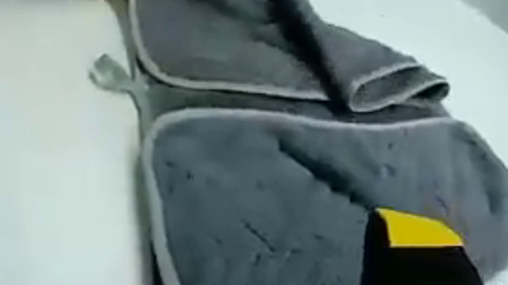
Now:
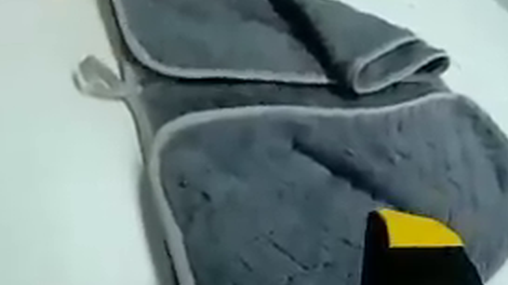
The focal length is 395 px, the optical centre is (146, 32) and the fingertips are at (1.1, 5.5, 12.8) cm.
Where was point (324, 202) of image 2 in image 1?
[302, 198]
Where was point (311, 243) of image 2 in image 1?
[283, 230]
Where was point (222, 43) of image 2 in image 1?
[226, 54]
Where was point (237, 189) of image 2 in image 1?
[220, 175]
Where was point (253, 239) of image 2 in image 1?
[229, 219]
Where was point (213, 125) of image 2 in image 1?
[206, 120]
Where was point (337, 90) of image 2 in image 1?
[333, 106]
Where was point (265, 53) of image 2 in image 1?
[267, 68]
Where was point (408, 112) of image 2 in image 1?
[402, 132]
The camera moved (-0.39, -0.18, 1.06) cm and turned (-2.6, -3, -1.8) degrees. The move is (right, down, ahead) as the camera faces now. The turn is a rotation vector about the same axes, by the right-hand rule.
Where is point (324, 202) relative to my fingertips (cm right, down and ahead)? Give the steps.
In image 1: (302, 198)
Lens distortion: too large to triangulate
Depth by eye ~ 19.0 cm
Right of the camera ~ 10.0 cm
Down from the camera ~ 9.5 cm
From the fingertips = (right, down, depth) - fingertips = (10.0, 9.5, 19.0) - (1.1, 5.5, 12.8) = (8.9, 4.0, 6.2) cm
Would closing now pinch that exact spot? no
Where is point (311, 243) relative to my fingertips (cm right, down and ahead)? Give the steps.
In image 1: (283, 230)
Lens distortion: too large to triangulate
Depth by eye ~ 16.6 cm
Right of the camera ~ 8.3 cm
Down from the camera ~ 10.6 cm
From the fingertips = (right, down, depth) - fingertips = (8.3, 10.6, 16.6) - (1.1, 5.5, 12.8) = (7.2, 5.1, 3.8) cm
Would closing now pinch that exact spot? no
